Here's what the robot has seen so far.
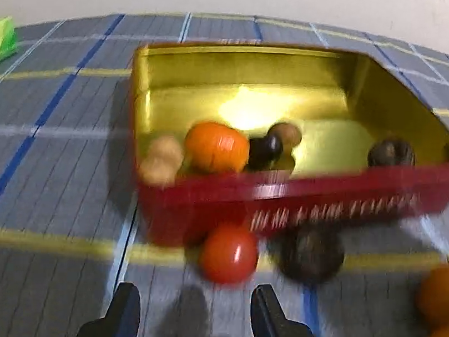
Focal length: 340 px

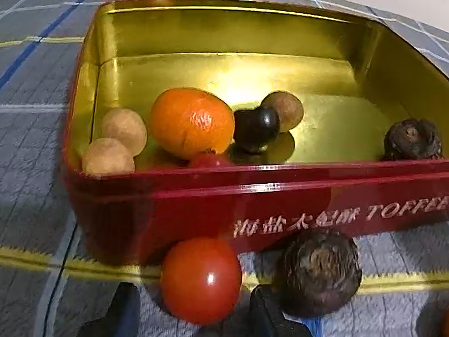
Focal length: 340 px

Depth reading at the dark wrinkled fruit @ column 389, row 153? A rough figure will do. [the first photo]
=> 23 cm.
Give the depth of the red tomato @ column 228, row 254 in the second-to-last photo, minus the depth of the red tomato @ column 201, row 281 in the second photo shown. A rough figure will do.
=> 5 cm.
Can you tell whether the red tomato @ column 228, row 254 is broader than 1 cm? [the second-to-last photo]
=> Yes.
